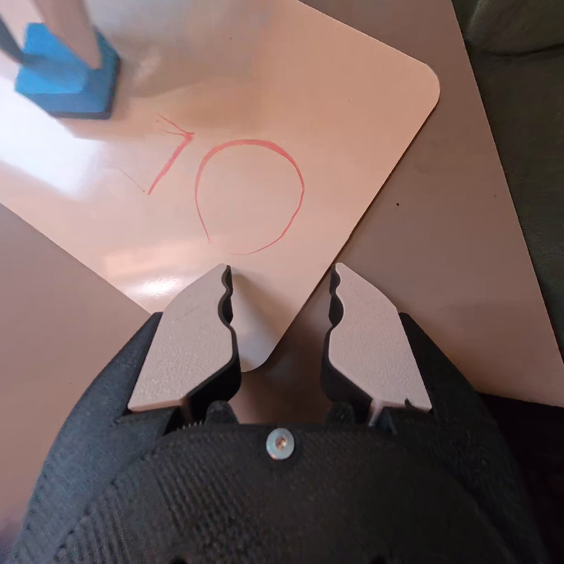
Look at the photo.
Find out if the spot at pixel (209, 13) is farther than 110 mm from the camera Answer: Yes.
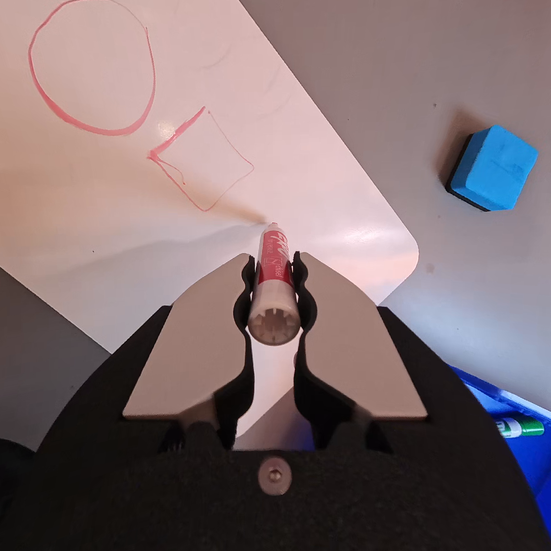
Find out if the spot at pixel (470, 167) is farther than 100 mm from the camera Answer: Yes.
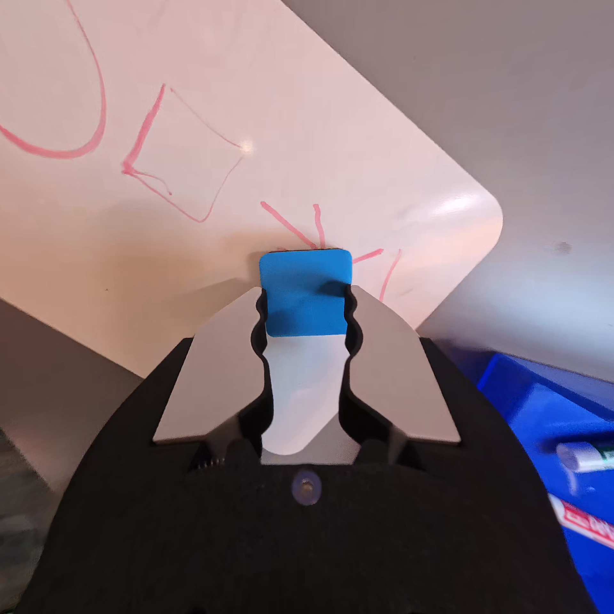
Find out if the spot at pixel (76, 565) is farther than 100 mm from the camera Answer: No.
